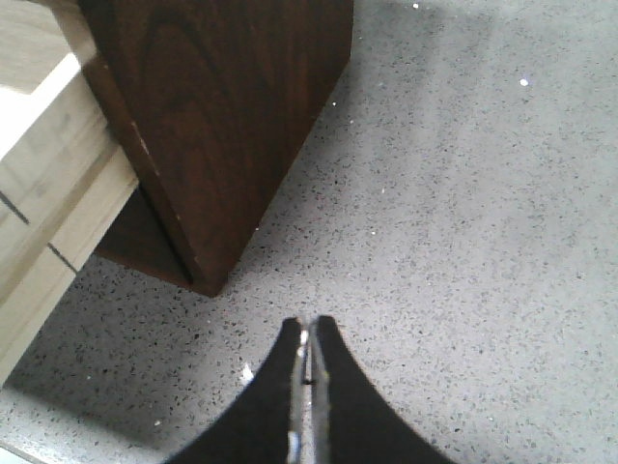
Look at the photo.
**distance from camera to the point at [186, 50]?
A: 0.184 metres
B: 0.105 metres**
A

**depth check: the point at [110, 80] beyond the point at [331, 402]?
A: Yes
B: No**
A

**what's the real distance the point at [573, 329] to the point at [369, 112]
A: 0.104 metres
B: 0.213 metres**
B

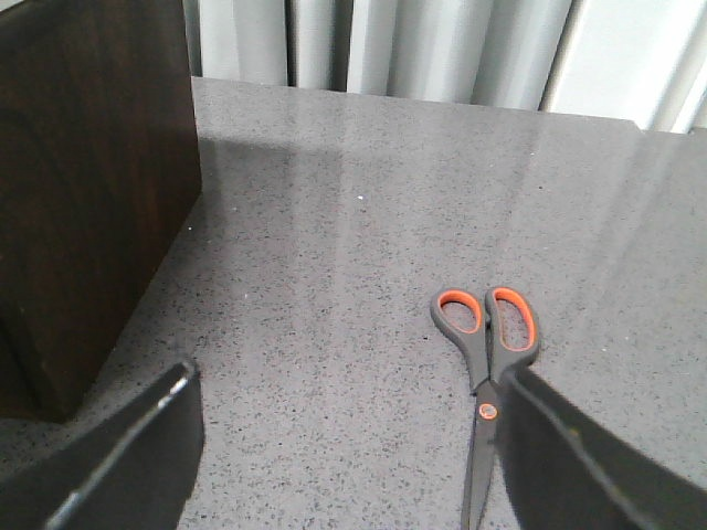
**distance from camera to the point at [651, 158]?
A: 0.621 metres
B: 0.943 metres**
A

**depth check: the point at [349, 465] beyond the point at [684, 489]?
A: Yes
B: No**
A

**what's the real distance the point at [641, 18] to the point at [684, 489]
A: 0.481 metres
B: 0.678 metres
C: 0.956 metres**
B

